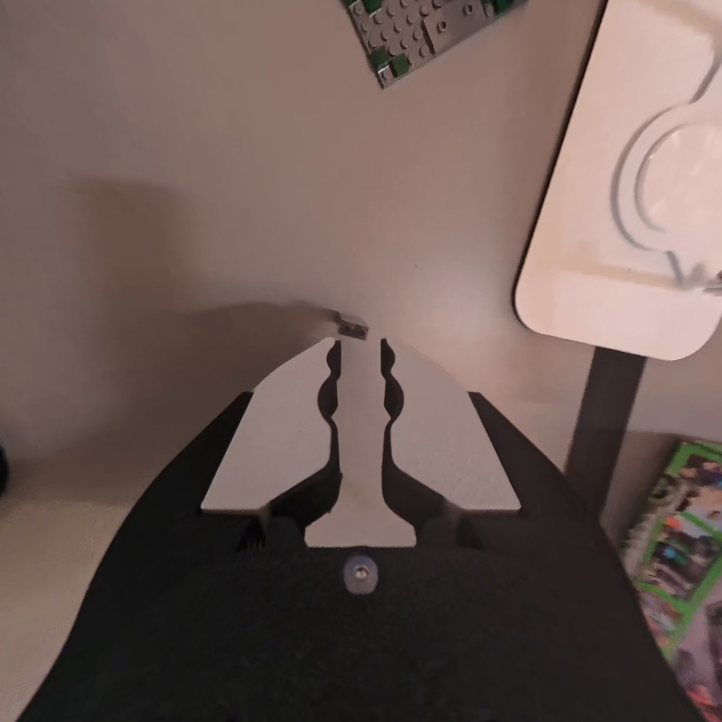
From the camera, how far is the white tray at [625, 195]?
(A) 0.20 m
(B) 0.88 m
(C) 0.42 m
Answer: A
depth from camera for the brick at [351, 326]
(A) 0.67 m
(B) 0.34 m
(C) 0.08 m
(D) 0.17 m
Answer: D
Can you measure the white tray at [625, 195] to the brick at [351, 326]?
(A) 0.14 m
(B) 0.40 m
(C) 0.28 m
(D) 0.20 m
Answer: D
